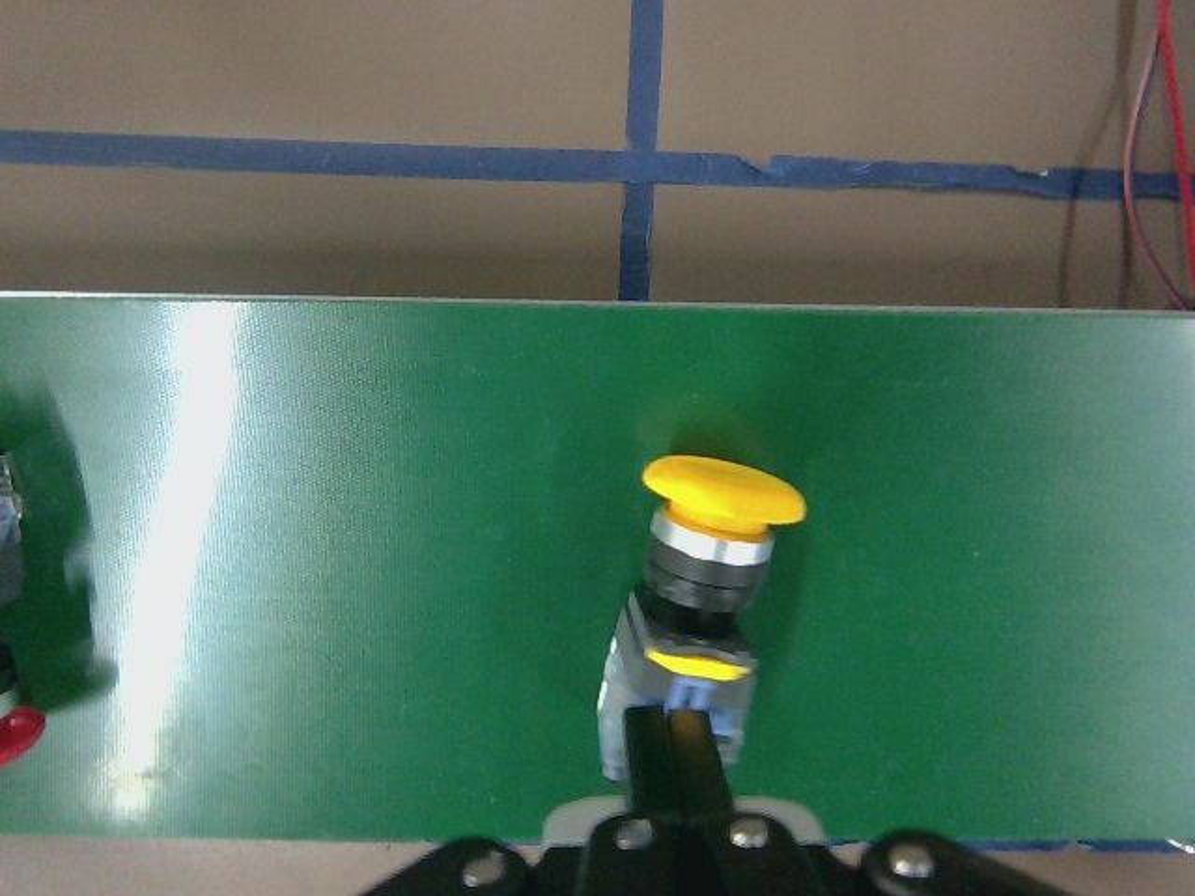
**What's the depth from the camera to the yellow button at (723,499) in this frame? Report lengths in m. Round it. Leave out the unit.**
0.21

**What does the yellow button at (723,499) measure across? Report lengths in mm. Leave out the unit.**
19

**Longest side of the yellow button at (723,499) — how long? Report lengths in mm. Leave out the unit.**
41

